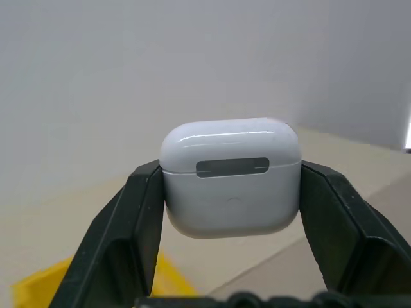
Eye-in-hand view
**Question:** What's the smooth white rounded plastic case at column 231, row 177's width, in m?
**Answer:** ~0.047 metres.

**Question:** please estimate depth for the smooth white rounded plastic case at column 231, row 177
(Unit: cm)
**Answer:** ~8.6 centimetres.

